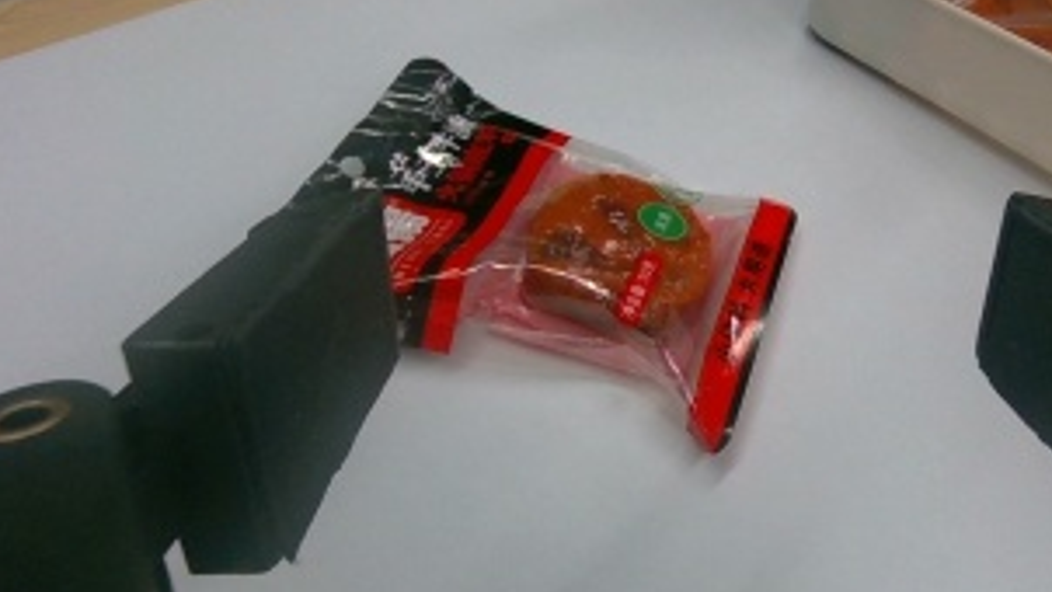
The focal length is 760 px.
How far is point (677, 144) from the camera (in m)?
0.307
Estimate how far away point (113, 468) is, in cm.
5.8
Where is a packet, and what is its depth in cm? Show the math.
Position in the image: (611, 266)
Edge pixels: (325, 161), (759, 343)
Size in the image = √((759 − 325)² + (343 − 161)²) = 471 px
Physical size ≈ 15.5 cm
Depth = focal length × physical size / size in the image = 760 × 15.5 / 471 = 25.0 cm
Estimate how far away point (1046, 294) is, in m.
0.076
